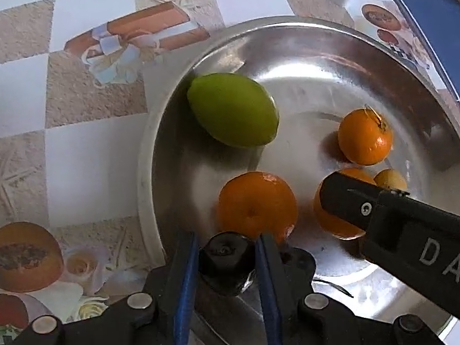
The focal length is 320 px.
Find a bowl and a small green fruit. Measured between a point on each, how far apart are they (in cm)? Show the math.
Bowl: pixel (321, 71), depth ≈ 22.1 cm
Small green fruit: pixel (233, 108), depth ≈ 16.2 cm
Gap in the image plane ≈ 7.9 cm
Depth gap = 22.1 - 16.2 = 5.9 cm
Total distance = sqrt(gap in the image plane^2 + depth gap^2) = sqrt(7.9^2 + 5.9^2) = 9.9 cm
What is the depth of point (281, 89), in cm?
21.2
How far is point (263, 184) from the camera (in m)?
0.151
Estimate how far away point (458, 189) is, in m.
0.191
